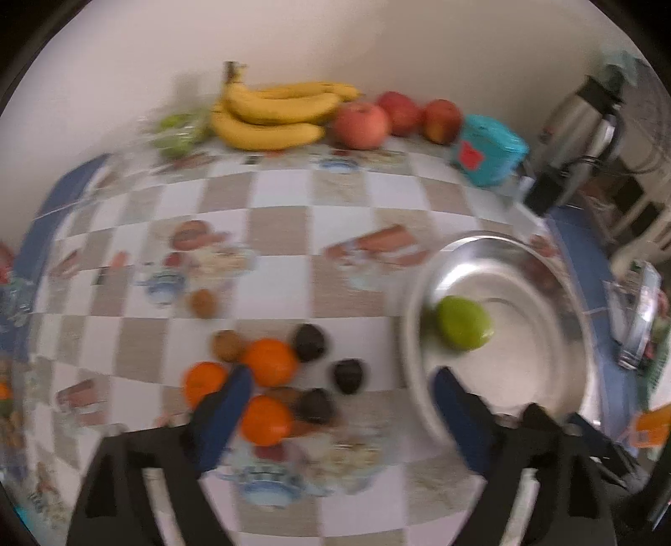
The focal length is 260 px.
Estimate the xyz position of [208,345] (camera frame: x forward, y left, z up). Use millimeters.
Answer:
(194, 110, -42)

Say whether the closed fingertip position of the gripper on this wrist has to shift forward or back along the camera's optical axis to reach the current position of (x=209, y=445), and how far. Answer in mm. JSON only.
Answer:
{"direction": "back", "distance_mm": 62}

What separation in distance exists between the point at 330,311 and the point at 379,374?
0.215 ft

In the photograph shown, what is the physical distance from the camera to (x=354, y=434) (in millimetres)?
174

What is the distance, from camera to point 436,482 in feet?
0.52

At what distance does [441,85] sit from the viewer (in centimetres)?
31.6

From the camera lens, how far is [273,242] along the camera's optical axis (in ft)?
0.78

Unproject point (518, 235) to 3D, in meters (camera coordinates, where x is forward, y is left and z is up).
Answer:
(0.278, -0.240, 0.081)

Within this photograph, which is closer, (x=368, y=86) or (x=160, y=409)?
(x=160, y=409)

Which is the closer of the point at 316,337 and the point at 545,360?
the point at 316,337

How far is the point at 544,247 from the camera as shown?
0.27 m

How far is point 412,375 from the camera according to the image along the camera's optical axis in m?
0.17

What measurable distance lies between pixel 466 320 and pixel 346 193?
0.18 metres

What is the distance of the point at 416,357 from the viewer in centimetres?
17.1

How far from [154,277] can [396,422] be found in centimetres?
26.5

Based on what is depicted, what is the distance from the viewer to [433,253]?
0.685 feet

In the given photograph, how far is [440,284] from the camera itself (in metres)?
0.22

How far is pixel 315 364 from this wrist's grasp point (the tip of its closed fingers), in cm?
7.1

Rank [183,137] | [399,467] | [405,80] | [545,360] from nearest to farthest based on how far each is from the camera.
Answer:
1. [399,467]
2. [545,360]
3. [183,137]
4. [405,80]

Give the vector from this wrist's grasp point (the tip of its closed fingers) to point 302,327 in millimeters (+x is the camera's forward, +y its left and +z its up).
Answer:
(59, 27, 11)

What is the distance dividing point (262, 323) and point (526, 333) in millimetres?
261

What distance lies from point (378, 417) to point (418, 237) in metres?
0.18

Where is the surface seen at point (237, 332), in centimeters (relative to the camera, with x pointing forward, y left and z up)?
(20.1, 8.6, -3.1)

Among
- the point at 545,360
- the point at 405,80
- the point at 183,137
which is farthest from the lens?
the point at 405,80

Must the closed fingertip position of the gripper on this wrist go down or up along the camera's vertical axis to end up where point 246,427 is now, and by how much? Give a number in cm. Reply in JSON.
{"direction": "down", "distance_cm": 5.3}

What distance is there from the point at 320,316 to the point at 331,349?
29 millimetres

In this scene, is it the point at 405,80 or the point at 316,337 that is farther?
the point at 405,80
